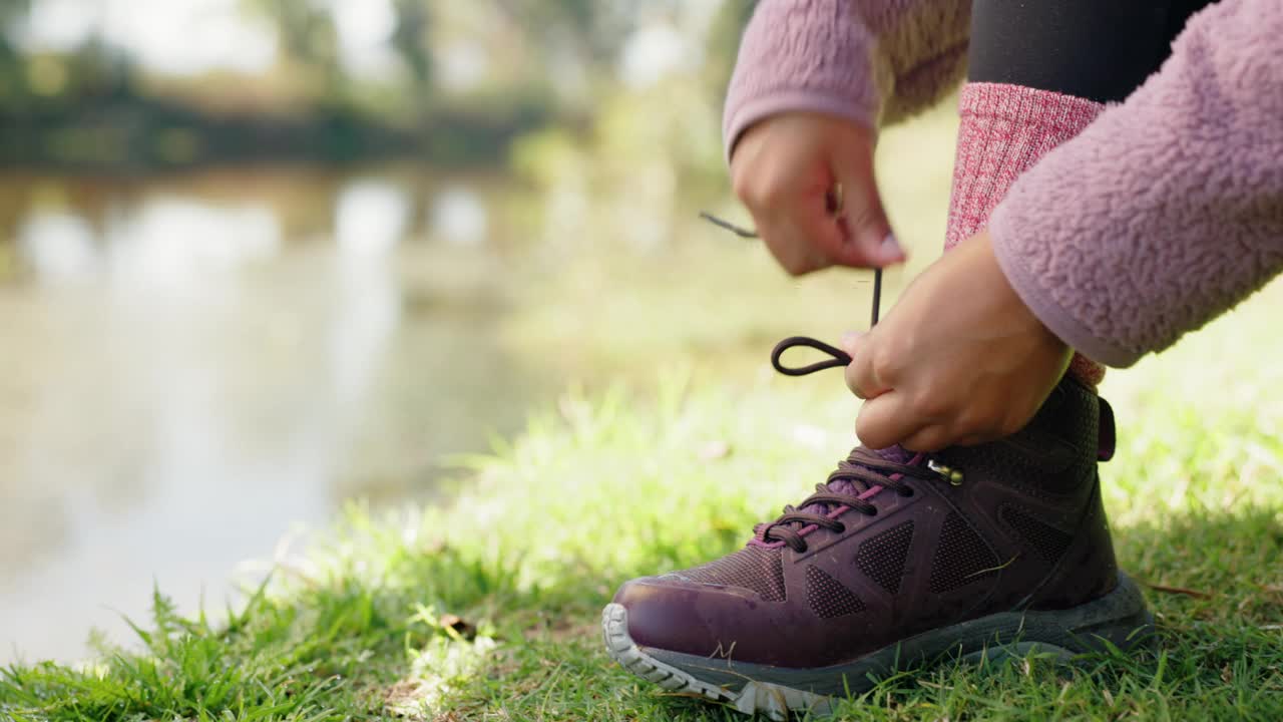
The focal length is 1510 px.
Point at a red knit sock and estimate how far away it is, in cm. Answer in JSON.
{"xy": [1008, 154], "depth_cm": 74.1}
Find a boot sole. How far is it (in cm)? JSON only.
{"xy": [887, 661], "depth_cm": 75.3}
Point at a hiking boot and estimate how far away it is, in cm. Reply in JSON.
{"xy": [898, 571], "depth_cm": 74.9}
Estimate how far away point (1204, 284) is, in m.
0.62
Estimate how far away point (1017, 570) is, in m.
0.76
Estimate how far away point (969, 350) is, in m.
0.64
